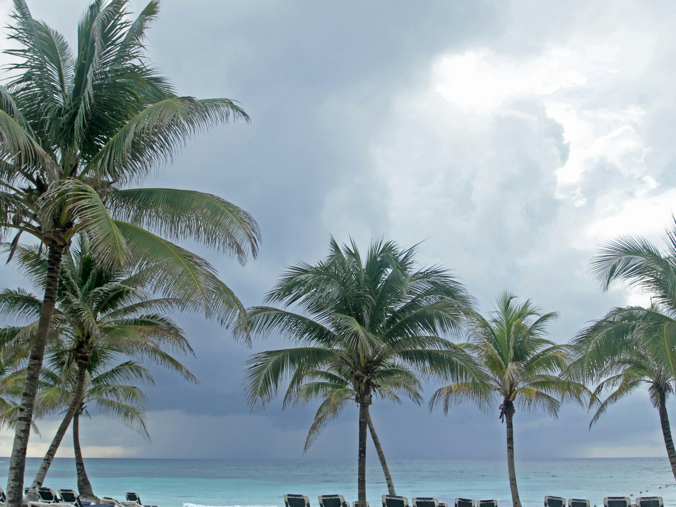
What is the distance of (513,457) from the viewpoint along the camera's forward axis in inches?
627

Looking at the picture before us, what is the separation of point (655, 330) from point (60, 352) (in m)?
15.5

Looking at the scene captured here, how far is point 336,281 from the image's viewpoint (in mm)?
13275

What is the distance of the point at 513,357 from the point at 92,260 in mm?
11716

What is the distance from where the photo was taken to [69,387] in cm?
2039

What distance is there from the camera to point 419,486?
53778 mm

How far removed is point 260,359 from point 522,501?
1116 inches

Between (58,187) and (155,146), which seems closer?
(58,187)

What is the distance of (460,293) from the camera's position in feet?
44.7

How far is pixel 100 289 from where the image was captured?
15339 millimetres

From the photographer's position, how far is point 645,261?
12749mm

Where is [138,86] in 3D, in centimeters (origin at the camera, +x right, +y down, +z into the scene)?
(-324, -271, 982)

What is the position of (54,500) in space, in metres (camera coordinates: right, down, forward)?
(-7.11, 6.22, 14.82)

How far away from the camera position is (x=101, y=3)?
954 cm

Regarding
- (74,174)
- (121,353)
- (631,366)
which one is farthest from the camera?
(121,353)

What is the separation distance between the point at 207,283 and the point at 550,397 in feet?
40.6

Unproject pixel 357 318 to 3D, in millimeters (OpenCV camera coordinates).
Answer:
(460, 1496, 13327)

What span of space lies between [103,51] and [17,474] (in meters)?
6.52

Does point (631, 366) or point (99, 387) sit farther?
point (99, 387)

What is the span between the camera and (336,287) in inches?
521

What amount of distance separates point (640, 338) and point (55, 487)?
53.5 metres

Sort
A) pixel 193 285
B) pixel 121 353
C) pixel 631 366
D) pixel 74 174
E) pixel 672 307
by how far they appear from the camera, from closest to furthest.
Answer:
pixel 193 285 < pixel 74 174 < pixel 672 307 < pixel 631 366 < pixel 121 353
